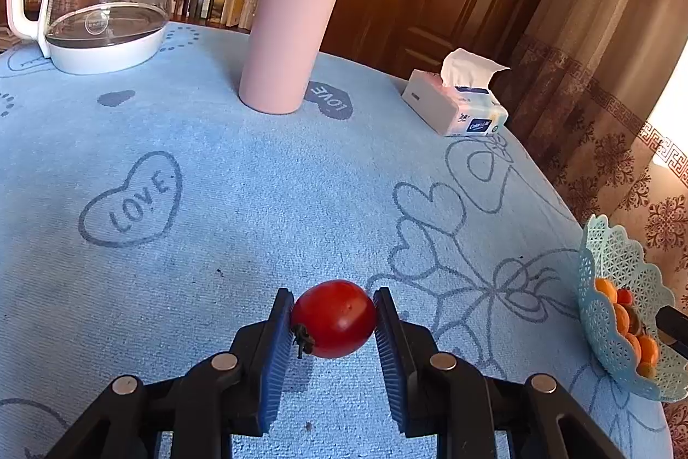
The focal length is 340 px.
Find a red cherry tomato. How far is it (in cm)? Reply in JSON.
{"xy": [334, 319], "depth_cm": 10.3}
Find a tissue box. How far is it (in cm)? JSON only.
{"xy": [457, 108], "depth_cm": 35.9}
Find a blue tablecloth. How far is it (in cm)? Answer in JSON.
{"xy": [227, 201], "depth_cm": 20.4}
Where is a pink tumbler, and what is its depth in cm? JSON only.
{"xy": [296, 23], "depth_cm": 24.0}
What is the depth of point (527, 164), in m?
0.429
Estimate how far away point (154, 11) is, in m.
0.278
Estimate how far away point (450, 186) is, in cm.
30.2
